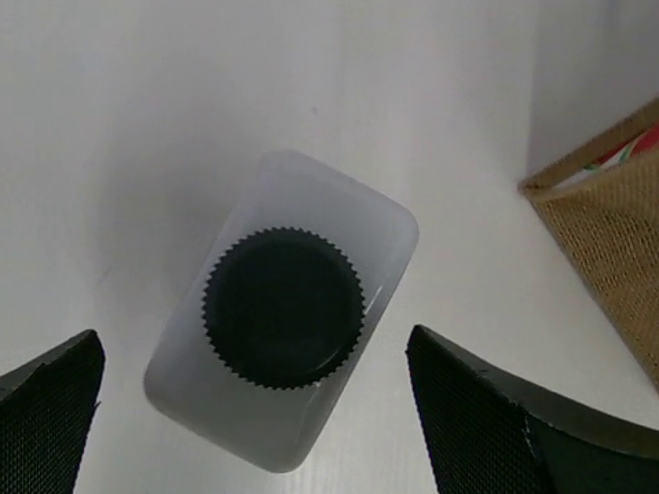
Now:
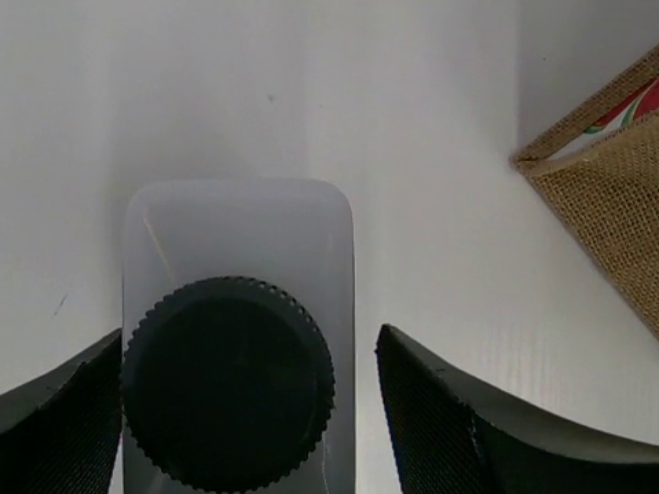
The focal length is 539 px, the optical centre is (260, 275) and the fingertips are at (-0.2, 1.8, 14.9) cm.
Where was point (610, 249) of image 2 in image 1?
[599, 271]
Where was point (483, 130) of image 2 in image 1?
[496, 157]
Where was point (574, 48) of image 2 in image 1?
[579, 95]
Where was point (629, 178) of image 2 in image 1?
[621, 209]
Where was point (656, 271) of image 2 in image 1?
[638, 293]
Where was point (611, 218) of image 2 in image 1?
[603, 243]
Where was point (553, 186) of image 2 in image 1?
[555, 212]
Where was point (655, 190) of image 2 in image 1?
[642, 221]
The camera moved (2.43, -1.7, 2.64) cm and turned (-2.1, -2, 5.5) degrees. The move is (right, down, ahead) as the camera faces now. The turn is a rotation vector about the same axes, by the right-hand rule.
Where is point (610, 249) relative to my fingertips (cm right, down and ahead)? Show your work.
Match in image 1: (599, 271)
Lens distortion: small
Without the rotation = (599, 271) rotated by (2.1, 2, -5.5) degrees = (624, 217)
Parallax in y = 217 - 249 = -32 px
Pixels from centre = 217 - 275 = -58 px
Depth = (focal length * move down - pixels from centre * move ahead) / parallax = (539 * (-1.7) - (-58) * 2.64) / (-32) = (-916.3 - (-153.12)) / (-32) = -763.18 / (-32) = 23.8 cm
Right of the camera ~ 15.6 cm
Down from the camera ~ -1.1 cm
From the fingertips = (right, down, depth) - fingertips = (15.6, -1.1, 23.8) - (-0.2, 1.8, 14.9) = (15.8, -2.9, 8.9) cm
Would the fingertips close on that exact spot? no
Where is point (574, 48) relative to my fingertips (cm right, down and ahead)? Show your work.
Match in image 1: (579, 95)
Lens distortion: small, but the shift is too small to rely on once the turn is undone
Depth by eye ~ 24.9 cm
Right of the camera ~ 14.7 cm
Down from the camera ~ -10.6 cm
From the fingertips = (right, down, depth) - fingertips = (14.7, -10.6, 24.9) - (-0.2, 1.8, 14.9) = (14.9, -12.4, 10.0) cm
Would the fingertips close on that exact spot? no
